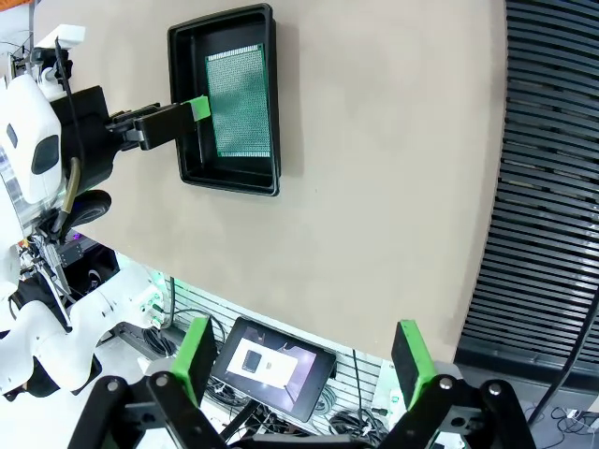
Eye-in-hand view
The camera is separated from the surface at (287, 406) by 600 mm.
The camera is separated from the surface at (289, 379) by 630 mm.
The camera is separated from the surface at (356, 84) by 274 mm.
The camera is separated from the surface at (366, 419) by 648 mm.
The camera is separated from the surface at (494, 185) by 251 mm.
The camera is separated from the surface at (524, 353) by 266 mm.
